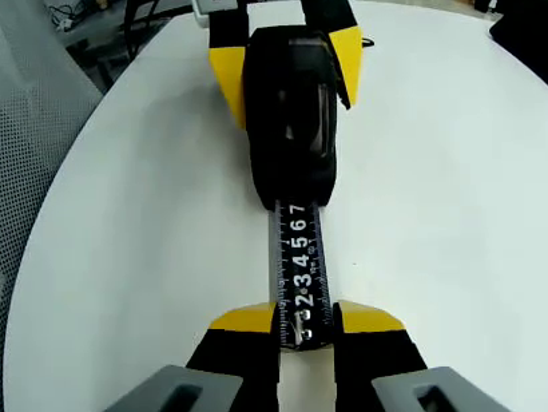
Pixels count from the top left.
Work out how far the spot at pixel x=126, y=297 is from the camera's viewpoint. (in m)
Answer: ~0.139 m
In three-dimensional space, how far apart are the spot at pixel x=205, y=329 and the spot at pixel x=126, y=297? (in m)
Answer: ~0.050 m
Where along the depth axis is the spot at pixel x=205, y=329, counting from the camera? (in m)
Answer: ~0.128 m
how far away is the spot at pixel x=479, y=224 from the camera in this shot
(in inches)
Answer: ~5.6 in
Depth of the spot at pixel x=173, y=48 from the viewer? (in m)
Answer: ~0.322 m
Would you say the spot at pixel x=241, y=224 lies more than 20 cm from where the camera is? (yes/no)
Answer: no
